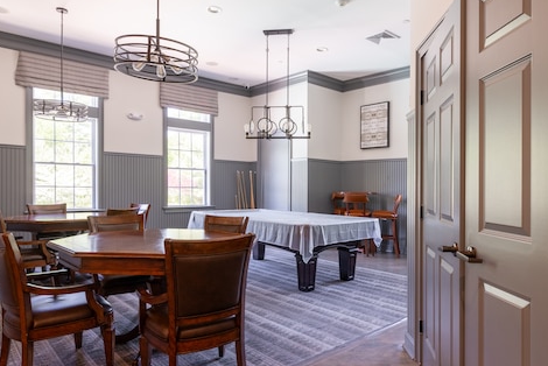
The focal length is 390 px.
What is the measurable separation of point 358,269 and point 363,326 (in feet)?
7.45

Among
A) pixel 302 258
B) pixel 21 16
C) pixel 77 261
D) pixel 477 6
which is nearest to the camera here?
pixel 477 6

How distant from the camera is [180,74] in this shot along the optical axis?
319cm

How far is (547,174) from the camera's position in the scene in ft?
3.56

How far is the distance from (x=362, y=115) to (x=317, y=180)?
4.97 ft

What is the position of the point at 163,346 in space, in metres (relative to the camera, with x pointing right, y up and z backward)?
(-0.56, -0.82, -1.87)

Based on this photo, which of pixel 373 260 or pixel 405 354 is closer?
pixel 405 354

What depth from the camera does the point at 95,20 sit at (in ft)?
16.2

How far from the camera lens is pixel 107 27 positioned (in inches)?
204

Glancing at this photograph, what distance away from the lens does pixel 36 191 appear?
5559 millimetres

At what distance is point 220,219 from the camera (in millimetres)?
3151

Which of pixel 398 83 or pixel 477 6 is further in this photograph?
pixel 398 83

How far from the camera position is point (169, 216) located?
695cm

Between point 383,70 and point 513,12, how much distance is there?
618 centimetres

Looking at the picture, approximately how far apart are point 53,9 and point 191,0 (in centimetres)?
171

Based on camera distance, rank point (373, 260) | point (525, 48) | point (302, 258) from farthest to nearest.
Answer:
point (373, 260) > point (302, 258) > point (525, 48)

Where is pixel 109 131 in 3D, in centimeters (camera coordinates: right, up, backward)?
(-269, 84, -620)

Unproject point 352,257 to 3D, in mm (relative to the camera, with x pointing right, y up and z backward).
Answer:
(935, -895, -4653)

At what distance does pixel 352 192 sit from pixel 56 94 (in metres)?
5.10

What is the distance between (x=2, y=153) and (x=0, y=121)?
431mm

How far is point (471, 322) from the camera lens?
148 cm

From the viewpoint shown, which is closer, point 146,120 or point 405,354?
point 405,354

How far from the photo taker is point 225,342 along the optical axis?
1.97m
